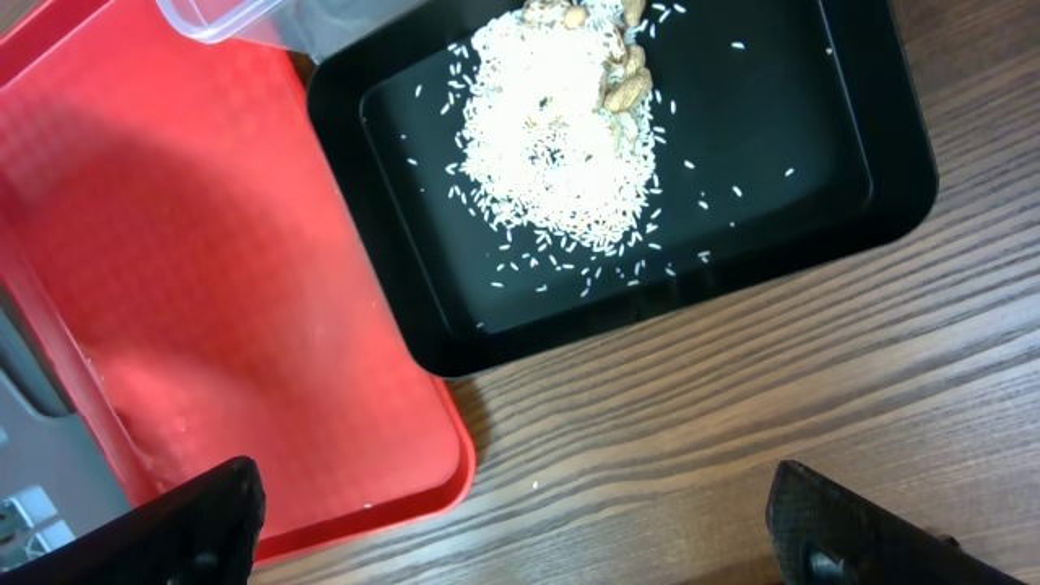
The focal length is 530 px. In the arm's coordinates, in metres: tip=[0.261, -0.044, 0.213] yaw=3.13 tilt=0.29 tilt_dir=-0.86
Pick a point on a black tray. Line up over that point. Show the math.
Black tray: at (748, 138)
Spot straight below the gripper: (591, 274)
Offset right in the image ≈ 0.078 m
Offset up in the image ≈ 0.075 m
Image right, in the arm's axes = (cos(yaw), sin(yaw)) = (cos(3.13), sin(3.13)) = (-1.000, 0.012)
Image up, in the arm's axes = (-sin(yaw), cos(yaw)) = (-0.012, -1.000)
Move = offset right * image right + offset up * image up = 0.078 * (-1.000, 0.012) + 0.075 * (-0.012, -1.000) = (-0.079, -0.074) m
New position = tip + move = (0.261, -0.044) + (-0.079, -0.074) = (0.182, -0.118) m
Distance to move = sqrt((-0.079)^2 + (-0.074)^2) = 0.108 m
Lined up before the move (within 0.02 m)? 0.108 >= 0.02, so no
